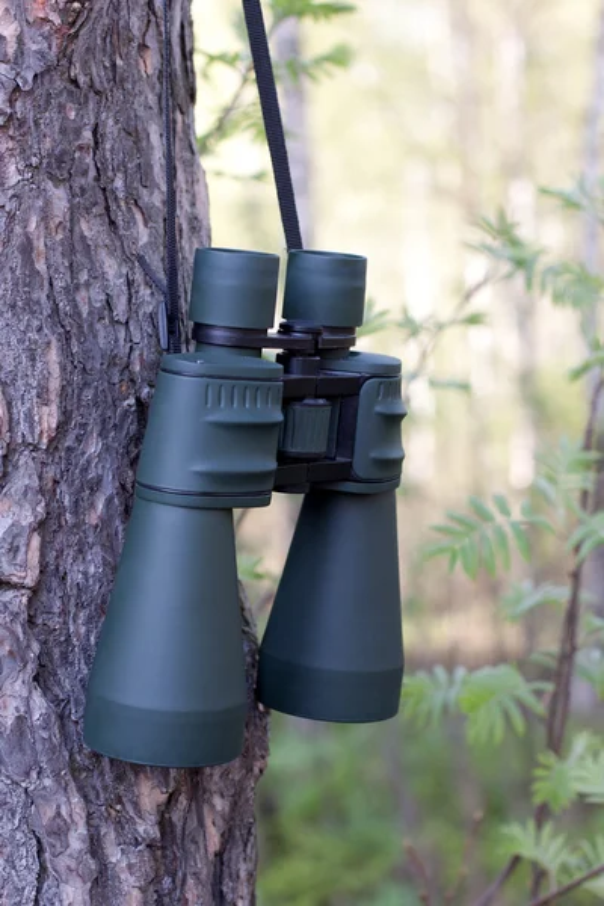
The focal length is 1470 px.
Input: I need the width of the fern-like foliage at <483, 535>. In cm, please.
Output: 5.3
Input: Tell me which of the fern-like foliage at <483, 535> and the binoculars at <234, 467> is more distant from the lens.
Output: fern-like foliage
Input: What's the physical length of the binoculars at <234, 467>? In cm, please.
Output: 25.5
